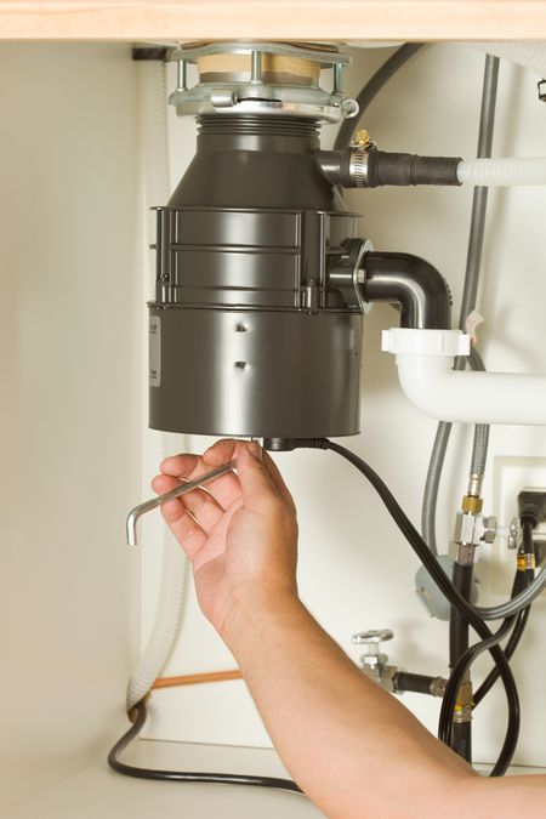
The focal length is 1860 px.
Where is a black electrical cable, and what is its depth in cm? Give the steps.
Pixel: (448, 591)
Opposite edges: (326, 438), (518, 734)
Size in pixels = √((518 - 326)² + (734 - 438)²) = 353 px
Actual size ≈ 28.9 cm
Distance from the camera = focal length · actual size / size in pixels = 1860 · 28.9 / 353 = 152.3 cm
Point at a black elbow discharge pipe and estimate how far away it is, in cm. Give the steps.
Pixel: (409, 289)
Opposite edges: (364, 257), (450, 319)
Size in pixels = √((450 - 364)² + (319 - 257)²) = 106 px
Actual size ≈ 8.0 cm
Distance from the camera = focal length · actual size / size in pixels = 1860 · 8.0 / 106 = 140.4 cm
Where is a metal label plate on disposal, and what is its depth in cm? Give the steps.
Pixel: (154, 351)
Opposite edges: (154, 316), (154, 386)
Size in pixels = 386 - 316 = 70 px
Actual size ≈ 5.4 cm
Distance from the camera = focal length · actual size / size in pixels = 1860 · 5.4 / 70 = 143.5 cm
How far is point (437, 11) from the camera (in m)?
1.095
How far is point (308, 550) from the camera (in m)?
1.769
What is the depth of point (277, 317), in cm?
137.5
